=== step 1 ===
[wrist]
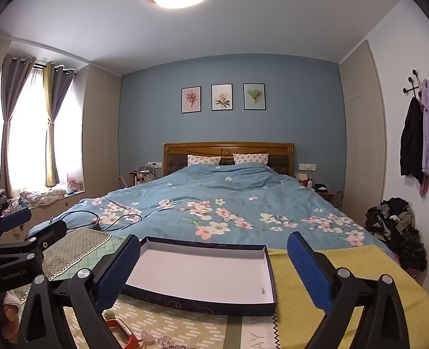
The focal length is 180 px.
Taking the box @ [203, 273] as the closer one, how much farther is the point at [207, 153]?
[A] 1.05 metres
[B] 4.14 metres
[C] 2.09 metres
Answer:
[C] 2.09 metres
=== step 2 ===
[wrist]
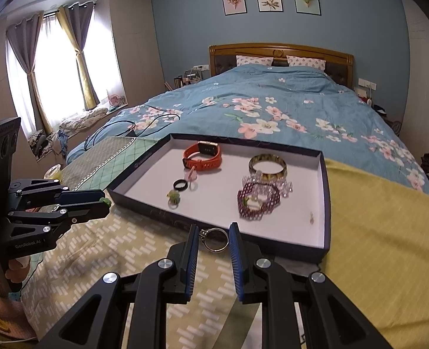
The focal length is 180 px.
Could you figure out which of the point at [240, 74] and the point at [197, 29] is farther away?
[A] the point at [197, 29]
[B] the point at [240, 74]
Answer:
[A] the point at [197, 29]
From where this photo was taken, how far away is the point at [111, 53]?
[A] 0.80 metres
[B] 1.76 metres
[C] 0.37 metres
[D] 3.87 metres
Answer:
[B] 1.76 metres
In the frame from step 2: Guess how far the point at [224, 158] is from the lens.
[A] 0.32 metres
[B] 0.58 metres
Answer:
[A] 0.32 metres
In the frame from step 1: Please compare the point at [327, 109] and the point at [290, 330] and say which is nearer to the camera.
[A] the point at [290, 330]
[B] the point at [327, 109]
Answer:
[A] the point at [290, 330]
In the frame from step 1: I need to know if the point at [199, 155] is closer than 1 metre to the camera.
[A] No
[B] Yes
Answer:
[A] No
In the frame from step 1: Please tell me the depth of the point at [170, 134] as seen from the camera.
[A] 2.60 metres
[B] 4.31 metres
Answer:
[A] 2.60 metres
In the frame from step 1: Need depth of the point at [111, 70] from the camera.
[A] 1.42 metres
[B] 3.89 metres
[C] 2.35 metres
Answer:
[C] 2.35 metres
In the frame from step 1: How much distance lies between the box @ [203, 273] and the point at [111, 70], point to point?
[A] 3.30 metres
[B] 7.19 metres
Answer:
[A] 3.30 metres
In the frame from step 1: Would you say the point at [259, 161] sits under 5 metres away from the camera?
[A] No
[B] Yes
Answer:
[B] Yes
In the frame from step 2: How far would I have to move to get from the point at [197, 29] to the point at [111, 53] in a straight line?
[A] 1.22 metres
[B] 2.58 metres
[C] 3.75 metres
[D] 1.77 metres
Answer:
[A] 1.22 metres
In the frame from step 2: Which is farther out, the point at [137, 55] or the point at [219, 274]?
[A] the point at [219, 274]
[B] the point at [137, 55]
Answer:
[B] the point at [137, 55]
